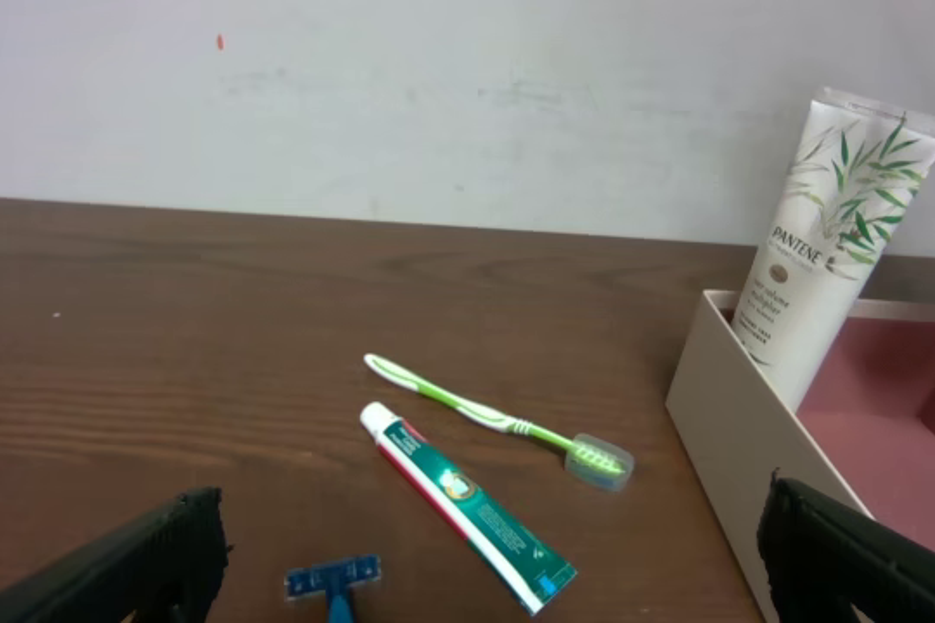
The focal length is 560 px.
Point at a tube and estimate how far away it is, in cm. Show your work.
Position in the image: (871, 144)
Edge pixels: (750, 353), (887, 106)
Apparent size = sqrt((887 - 750)^2 + (353 - 106)^2) = 282 px
Actual size ≈ 13.0 cm
Depth = focal length * actual size / apparent size = 560 * 13.0 / 282 = 25.8 cm
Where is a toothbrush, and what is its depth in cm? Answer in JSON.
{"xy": [599, 461], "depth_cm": 31.7}
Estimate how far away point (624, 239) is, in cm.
63.0
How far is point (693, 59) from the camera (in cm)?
53.2
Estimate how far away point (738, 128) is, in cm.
57.1
